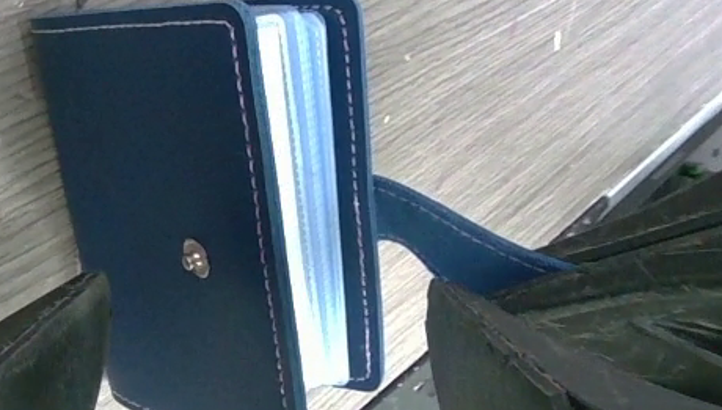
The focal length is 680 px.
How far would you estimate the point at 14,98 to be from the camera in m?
0.16

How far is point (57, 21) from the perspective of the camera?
14.9cm

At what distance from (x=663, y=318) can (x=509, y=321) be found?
0.116 ft

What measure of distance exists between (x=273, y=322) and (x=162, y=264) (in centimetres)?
3.5

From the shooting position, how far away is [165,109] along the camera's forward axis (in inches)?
5.20

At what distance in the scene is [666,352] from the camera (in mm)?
139

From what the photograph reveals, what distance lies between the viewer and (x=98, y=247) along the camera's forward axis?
0.17m

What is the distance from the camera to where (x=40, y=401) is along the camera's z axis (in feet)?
0.33

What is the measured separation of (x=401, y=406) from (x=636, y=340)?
17.0 cm

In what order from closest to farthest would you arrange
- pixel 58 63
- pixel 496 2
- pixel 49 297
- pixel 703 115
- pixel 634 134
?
pixel 49 297 < pixel 58 63 < pixel 496 2 < pixel 634 134 < pixel 703 115

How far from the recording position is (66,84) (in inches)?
5.99

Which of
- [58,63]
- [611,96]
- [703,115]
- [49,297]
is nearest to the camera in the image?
[49,297]

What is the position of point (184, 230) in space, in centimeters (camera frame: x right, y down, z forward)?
(-3.8, 0.5, 14.0)

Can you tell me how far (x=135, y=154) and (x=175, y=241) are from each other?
0.02m

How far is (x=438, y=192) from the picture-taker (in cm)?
28.1

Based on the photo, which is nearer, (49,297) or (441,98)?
(49,297)

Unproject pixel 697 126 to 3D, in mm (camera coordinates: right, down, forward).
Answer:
(207, -49, 448)

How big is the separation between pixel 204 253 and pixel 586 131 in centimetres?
26.2

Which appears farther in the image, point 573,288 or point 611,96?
point 611,96

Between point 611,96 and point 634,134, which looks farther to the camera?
point 634,134

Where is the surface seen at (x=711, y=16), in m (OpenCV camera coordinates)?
(0.205, -0.111, 0.426)

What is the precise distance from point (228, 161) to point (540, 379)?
6.7 centimetres

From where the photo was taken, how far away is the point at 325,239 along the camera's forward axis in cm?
15.6
